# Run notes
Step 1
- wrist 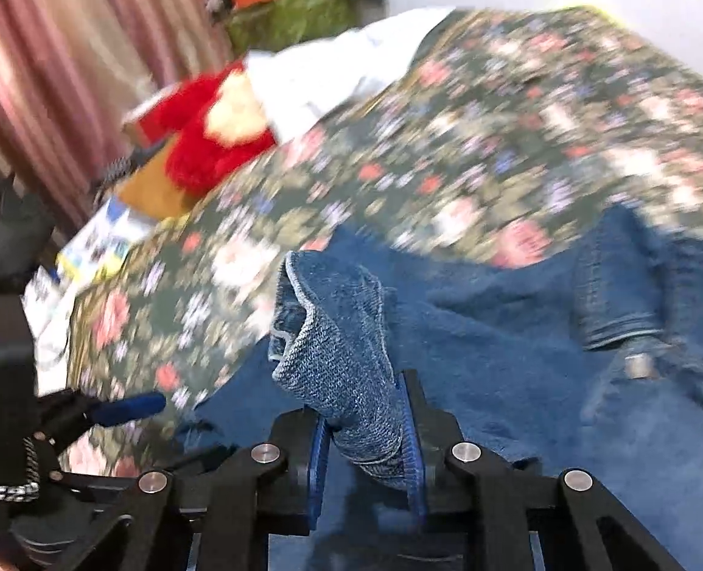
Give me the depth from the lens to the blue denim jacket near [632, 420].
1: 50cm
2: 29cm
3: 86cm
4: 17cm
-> 4
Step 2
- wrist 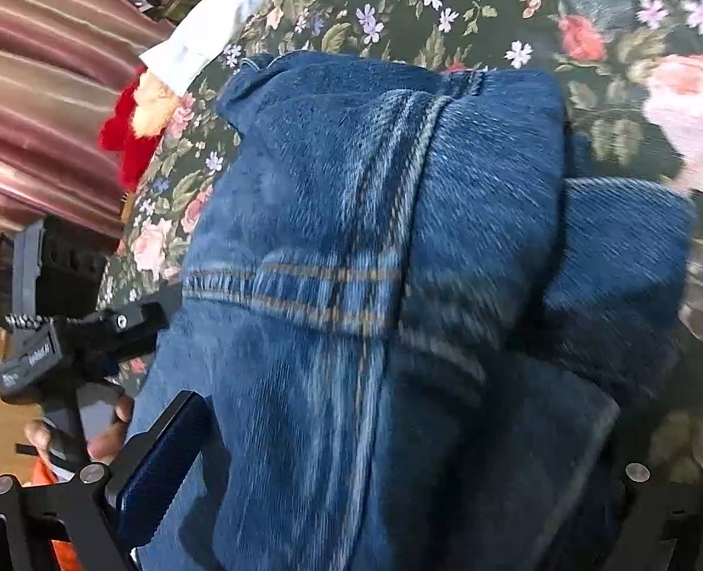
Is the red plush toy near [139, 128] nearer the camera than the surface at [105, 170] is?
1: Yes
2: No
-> 1
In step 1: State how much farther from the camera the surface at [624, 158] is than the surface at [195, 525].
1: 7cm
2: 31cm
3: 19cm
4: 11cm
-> 3
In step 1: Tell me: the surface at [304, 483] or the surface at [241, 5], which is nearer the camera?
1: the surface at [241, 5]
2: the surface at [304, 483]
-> 2
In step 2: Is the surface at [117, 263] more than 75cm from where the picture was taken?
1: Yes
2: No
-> 2
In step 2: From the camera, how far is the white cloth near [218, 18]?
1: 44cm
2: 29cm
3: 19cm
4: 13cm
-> 1
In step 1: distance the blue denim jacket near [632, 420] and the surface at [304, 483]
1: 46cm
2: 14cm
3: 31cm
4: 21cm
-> 4
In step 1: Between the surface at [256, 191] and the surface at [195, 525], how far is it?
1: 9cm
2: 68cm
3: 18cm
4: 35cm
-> 4
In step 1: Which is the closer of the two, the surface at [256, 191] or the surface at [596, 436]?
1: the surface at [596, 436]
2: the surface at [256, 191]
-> 1
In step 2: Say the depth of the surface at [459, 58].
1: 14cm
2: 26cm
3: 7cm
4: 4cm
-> 1
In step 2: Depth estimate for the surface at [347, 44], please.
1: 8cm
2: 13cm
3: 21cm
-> 3
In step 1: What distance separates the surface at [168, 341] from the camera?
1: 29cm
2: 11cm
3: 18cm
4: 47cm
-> 1
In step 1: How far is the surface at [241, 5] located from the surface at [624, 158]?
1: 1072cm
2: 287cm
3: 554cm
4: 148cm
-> 4
